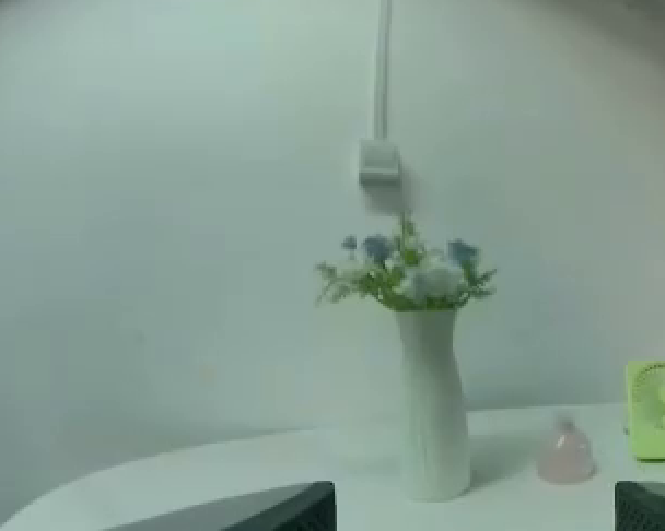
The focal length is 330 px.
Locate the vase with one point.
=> (432, 407)
